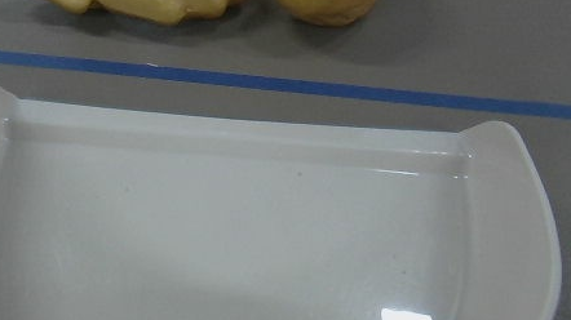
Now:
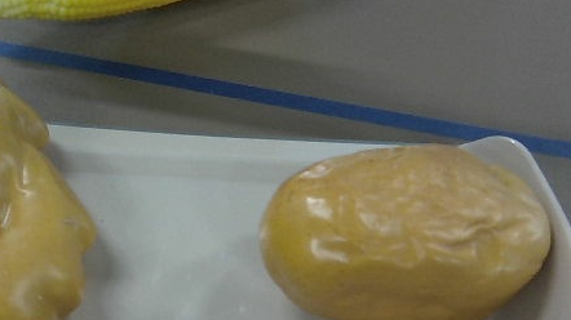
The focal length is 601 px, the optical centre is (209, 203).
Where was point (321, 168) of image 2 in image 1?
moved
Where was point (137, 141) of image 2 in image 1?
[155, 128]
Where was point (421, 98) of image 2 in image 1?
[409, 72]
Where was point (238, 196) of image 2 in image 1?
[252, 169]
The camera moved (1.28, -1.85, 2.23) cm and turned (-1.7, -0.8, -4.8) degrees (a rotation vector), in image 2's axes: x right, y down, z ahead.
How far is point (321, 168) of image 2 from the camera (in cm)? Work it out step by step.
Same point in image 1: it moved, so can't triangulate
Depth by eye ~ 19.4 cm
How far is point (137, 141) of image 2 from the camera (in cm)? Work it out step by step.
Same point in image 1: (155, 128)
Lens distortion: small
With the camera's turn undone = (155, 128) rotated by (1.7, 0.8, 4.8) degrees = (170, 106)
Disparity in y = 106 - 141 = -35 px
Pixels from centre = 106 - 203 = -97 px
Depth = (focal length * move down - pixels from centre * move ahead) / disparity = (601 * (-1.85) - (-97) * 2.23) / (-35) = (-1111.85 - (-216.31)) / (-35) = -895.54 / (-35) = 25.6 cm
